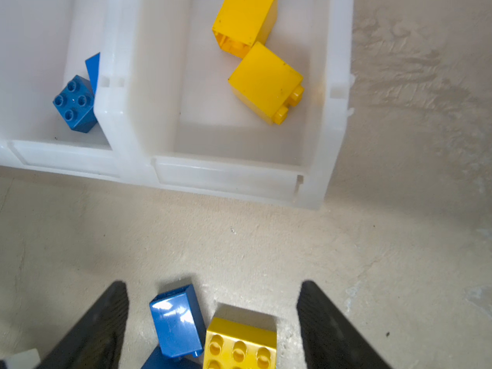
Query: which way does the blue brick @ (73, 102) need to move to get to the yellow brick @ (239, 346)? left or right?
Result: right
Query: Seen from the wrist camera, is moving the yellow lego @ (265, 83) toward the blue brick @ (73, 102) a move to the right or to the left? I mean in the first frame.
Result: left
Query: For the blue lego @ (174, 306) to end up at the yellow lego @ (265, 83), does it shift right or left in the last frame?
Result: right
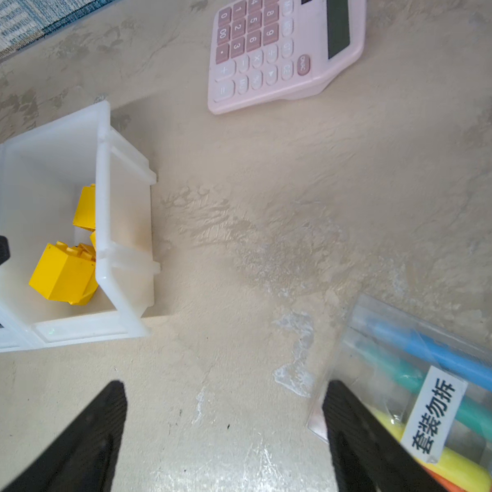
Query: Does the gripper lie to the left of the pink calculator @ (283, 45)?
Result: Yes.
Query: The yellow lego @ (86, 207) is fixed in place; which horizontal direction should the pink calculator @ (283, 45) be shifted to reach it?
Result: left
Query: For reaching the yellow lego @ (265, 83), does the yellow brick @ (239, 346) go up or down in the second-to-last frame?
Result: up
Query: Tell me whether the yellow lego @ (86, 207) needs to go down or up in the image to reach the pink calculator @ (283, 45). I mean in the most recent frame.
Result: up
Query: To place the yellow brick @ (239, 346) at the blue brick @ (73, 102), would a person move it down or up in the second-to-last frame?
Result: up
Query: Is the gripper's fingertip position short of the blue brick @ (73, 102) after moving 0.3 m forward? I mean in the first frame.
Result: No.
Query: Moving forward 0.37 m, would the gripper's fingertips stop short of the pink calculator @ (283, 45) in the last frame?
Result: No.
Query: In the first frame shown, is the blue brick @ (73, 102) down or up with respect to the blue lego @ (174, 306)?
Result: up
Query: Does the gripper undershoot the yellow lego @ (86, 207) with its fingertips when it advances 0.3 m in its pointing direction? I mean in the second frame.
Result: No.
